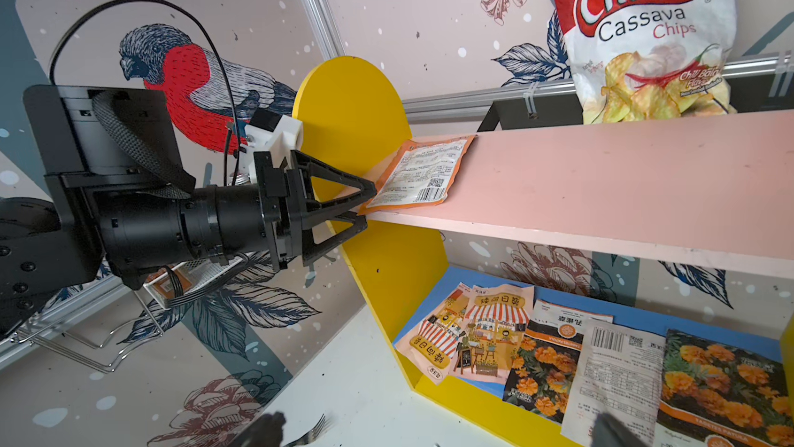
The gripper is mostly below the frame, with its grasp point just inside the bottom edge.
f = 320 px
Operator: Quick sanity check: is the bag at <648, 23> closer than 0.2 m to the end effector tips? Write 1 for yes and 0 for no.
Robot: 0
